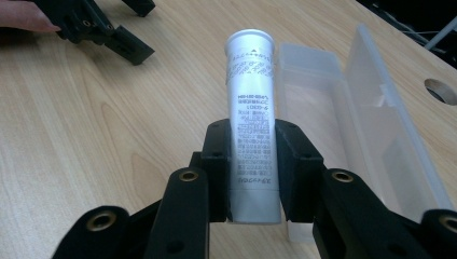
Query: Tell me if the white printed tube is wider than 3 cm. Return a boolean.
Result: false
